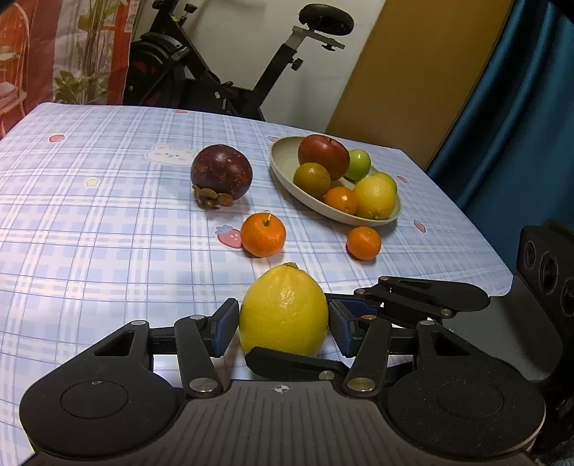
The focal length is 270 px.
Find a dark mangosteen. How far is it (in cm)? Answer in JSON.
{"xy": [220, 173], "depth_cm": 22.5}
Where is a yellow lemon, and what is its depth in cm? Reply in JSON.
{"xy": [282, 312], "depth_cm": 13.1}
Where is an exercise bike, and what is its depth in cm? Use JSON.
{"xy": [222, 87], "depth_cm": 77.1}
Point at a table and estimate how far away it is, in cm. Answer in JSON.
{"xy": [89, 214], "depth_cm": 20.0}
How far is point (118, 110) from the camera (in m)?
0.354
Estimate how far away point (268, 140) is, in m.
0.415
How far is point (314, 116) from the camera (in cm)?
123.4
